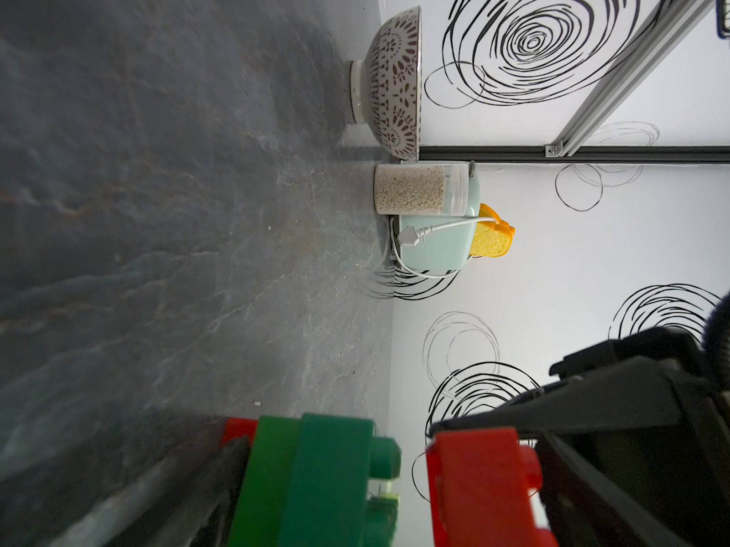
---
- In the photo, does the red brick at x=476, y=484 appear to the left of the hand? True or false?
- false
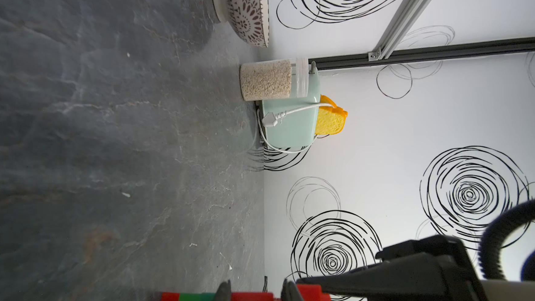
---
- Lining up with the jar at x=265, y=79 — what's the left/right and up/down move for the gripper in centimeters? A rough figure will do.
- 2 cm right; 6 cm up
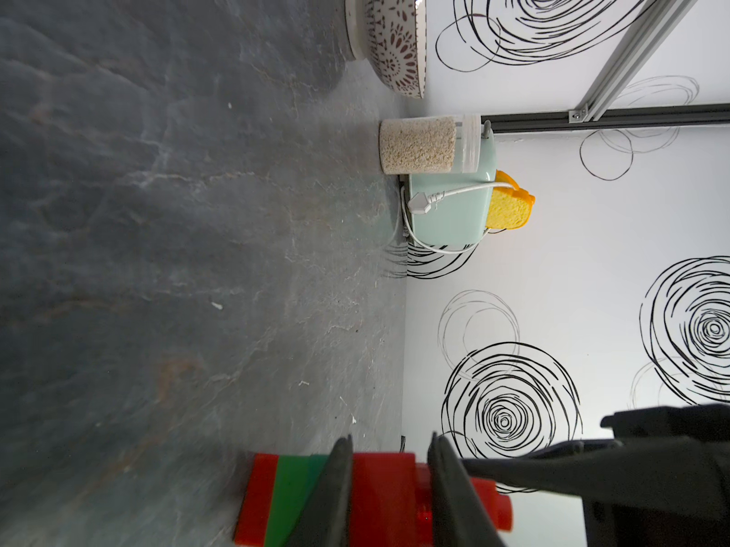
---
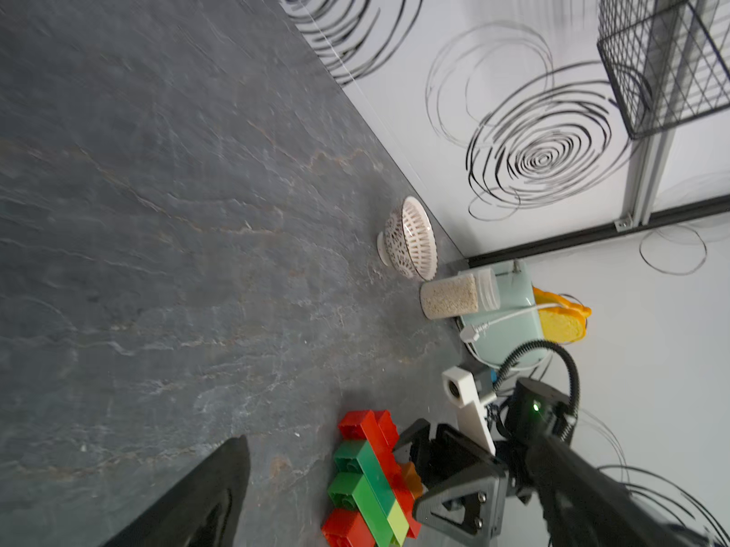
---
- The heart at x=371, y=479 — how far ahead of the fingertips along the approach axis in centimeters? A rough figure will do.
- approx. 11 cm
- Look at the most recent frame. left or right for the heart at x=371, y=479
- left
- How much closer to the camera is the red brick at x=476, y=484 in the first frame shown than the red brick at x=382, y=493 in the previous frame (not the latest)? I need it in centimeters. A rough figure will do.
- 2 cm
